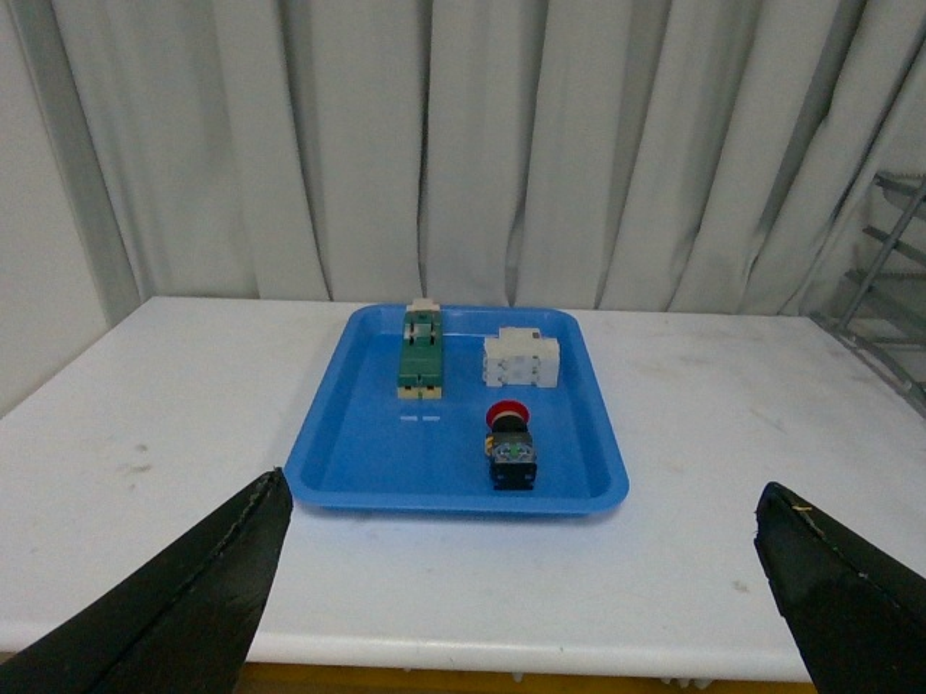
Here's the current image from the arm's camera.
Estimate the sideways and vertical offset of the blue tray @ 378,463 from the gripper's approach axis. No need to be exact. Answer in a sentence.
In the gripper frame, pointing the fingers straight at the blue tray @ 378,463 calls for a shift of 8 centimeters to the left and 26 centimeters down.
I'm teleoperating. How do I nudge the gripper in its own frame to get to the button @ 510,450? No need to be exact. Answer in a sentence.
The TCP reaches the button @ 510,450 after a tool-frame translation of 3 centimeters to the right, 23 centimeters down and 28 centimeters forward.
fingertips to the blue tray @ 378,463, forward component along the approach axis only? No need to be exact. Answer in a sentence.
Depth-wise, along the approach, the blue tray @ 378,463 lies in front of the fingers by 30 centimeters.
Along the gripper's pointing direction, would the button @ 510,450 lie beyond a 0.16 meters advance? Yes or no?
yes
